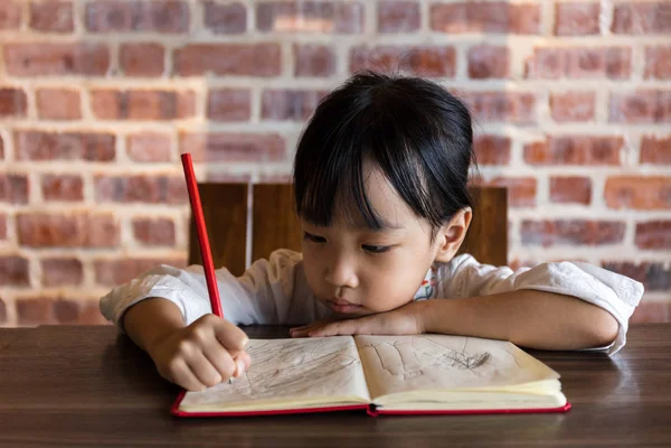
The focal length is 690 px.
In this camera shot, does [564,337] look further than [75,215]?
No

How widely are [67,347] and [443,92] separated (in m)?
0.58

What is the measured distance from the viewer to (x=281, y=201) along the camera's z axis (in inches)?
44.4

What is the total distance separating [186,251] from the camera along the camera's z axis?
4.82 ft

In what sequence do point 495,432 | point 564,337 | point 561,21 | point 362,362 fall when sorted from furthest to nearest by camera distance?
point 561,21, point 564,337, point 362,362, point 495,432

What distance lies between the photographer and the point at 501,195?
112 cm

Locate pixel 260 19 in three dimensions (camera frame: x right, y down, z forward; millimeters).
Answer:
(-155, -418, 1414)

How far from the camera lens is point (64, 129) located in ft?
4.68

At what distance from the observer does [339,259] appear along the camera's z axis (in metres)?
0.78

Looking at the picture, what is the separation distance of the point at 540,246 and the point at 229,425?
1098 mm

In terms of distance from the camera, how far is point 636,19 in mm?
1430

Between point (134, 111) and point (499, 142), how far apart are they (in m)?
0.76

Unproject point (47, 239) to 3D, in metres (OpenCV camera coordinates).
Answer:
(-0.61, 0.03, 1.46)

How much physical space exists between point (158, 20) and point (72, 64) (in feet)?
0.66

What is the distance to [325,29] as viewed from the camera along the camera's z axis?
4.65ft

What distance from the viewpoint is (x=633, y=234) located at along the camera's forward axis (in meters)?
1.47

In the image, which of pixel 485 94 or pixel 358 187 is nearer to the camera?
pixel 358 187

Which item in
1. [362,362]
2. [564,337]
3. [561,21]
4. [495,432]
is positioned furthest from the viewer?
[561,21]

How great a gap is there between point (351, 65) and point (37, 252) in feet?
2.53

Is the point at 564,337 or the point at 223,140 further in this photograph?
the point at 223,140

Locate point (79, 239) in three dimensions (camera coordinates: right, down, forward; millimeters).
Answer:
(-540, 32, 1458)

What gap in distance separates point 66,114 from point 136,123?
146 millimetres

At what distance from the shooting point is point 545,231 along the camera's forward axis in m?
1.46
